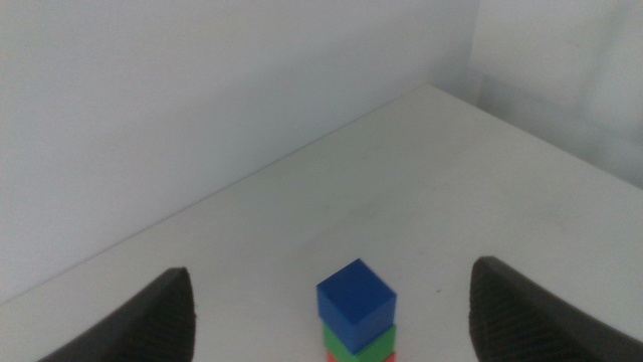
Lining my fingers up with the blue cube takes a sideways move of 25 millimeters to the right.
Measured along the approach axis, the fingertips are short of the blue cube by 220 millimeters.
